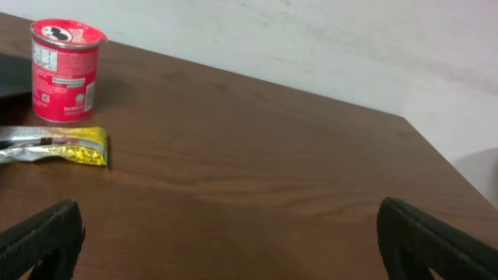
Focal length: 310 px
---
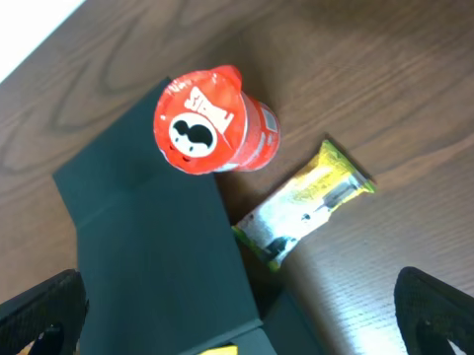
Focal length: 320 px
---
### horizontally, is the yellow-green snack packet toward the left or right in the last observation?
right

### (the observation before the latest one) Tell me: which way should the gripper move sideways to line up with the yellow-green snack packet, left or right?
left

